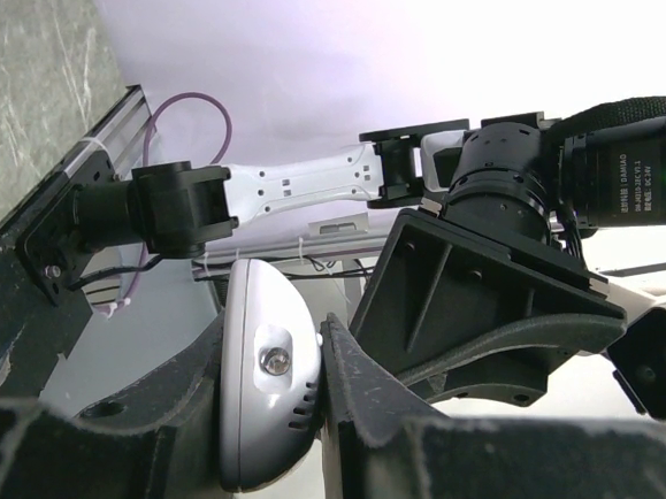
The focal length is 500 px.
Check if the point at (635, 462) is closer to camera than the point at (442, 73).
Yes.

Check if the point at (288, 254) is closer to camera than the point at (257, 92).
No.

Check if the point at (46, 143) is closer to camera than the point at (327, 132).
Yes.

